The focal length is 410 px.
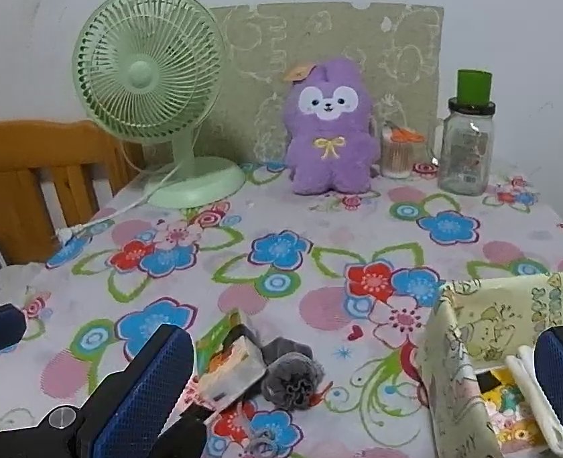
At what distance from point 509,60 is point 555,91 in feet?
0.362

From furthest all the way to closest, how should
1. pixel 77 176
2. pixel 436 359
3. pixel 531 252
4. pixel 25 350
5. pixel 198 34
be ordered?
1. pixel 77 176
2. pixel 198 34
3. pixel 531 252
4. pixel 25 350
5. pixel 436 359

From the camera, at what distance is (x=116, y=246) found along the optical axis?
0.526 metres

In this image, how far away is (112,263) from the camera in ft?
1.600

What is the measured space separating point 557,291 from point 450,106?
372 millimetres

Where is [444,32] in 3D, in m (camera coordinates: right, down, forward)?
(0.259, -0.328, 0.590)

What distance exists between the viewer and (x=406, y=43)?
2.009ft

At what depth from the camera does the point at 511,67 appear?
594 millimetres

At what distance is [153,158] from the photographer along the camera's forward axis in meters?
0.781

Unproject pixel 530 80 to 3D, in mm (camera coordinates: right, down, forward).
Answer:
(429, -265, 596)

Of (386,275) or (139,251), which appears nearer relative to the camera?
(386,275)

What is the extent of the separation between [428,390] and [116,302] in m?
0.327

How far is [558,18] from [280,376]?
2.334 ft

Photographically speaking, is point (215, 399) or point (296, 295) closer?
point (215, 399)

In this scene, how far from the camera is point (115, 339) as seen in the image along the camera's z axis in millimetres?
374

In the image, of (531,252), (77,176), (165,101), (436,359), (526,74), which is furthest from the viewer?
(77,176)

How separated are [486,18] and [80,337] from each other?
0.735 metres

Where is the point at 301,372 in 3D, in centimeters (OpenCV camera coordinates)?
(1.2, 10.3, 28.6)

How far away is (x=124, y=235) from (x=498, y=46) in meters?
0.664

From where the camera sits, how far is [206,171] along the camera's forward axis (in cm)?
67.3

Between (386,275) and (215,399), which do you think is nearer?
(215,399)

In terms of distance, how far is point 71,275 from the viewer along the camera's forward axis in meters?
0.469

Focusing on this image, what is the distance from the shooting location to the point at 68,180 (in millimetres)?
801
